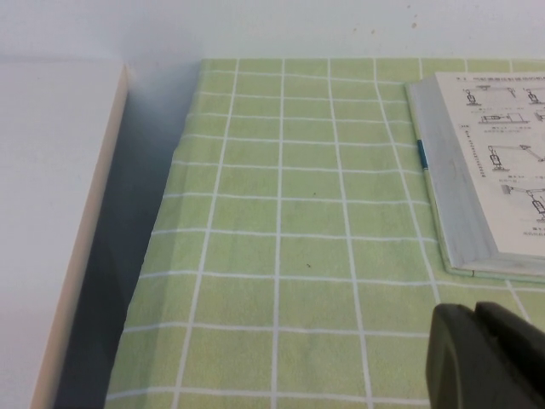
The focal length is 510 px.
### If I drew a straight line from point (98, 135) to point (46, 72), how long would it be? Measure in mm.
Around 148 mm, point to point.

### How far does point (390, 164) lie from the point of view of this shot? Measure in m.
Around 0.439 m.

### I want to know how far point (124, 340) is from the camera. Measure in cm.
It's roughly 30.4 cm from the lens.

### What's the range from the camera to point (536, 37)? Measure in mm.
I'd say 576 mm.

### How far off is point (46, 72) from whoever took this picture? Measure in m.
The camera is 0.564 m from point (46, 72).

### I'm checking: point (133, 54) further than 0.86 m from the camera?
No.

